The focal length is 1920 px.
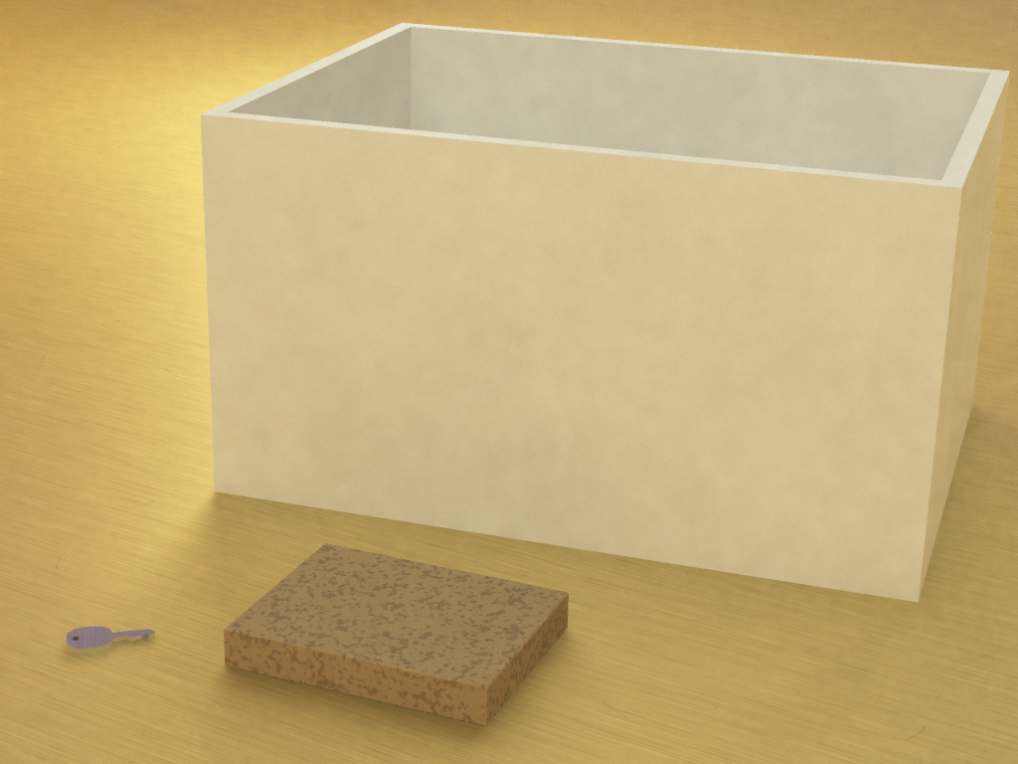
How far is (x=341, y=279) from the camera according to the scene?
1.033 meters

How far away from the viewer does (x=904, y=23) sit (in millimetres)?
2595

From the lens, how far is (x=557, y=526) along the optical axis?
1.043m

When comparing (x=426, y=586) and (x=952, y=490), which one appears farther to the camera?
(x=952, y=490)

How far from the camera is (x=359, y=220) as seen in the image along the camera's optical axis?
1019mm

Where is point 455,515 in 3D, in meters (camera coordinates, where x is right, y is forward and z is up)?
(-0.029, 1.060, -0.074)

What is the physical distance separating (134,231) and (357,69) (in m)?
0.455

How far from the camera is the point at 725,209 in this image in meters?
0.954

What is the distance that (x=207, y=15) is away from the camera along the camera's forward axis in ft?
8.352

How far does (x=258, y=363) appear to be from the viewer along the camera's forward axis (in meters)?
1.067

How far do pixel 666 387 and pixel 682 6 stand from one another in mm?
1778

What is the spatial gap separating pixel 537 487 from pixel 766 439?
0.429 ft

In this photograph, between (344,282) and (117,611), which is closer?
(117,611)

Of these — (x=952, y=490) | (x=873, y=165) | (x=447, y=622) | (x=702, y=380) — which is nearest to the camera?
(x=447, y=622)

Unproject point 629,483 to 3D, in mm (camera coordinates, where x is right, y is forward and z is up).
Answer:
(64, 1021, -54)

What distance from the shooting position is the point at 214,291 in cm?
106.1

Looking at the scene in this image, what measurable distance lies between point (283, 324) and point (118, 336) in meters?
0.332
